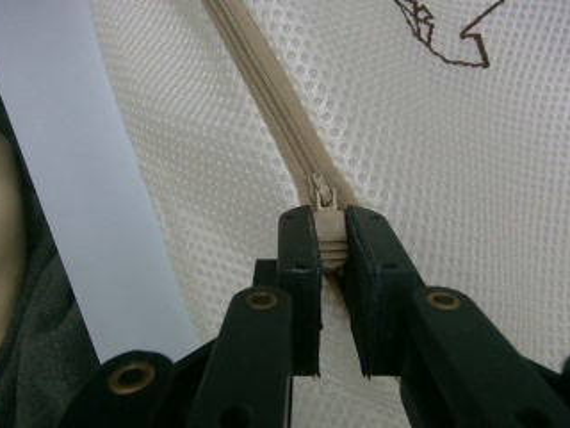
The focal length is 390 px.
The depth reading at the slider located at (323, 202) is 3.9 inches.
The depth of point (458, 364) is 2.1 inches.
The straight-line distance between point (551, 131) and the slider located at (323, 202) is 4.2 inches.
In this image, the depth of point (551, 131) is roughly 5.7 inches.
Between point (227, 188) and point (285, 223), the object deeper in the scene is point (227, 188).
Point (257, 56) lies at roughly 4.3 inches from the camera.
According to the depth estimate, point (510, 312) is 4.7 inches from the camera.
